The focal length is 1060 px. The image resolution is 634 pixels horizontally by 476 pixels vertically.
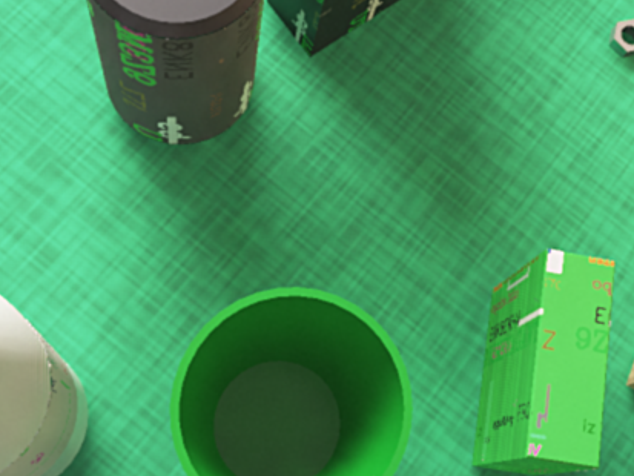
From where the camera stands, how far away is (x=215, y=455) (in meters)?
0.433

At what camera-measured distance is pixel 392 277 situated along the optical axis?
47.7cm

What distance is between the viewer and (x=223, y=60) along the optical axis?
39.9 centimetres

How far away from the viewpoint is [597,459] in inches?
15.09

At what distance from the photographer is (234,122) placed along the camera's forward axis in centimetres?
48.0

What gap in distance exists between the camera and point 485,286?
480 mm

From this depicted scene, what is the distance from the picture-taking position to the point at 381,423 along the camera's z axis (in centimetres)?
39.9

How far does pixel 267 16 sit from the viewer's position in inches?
19.74
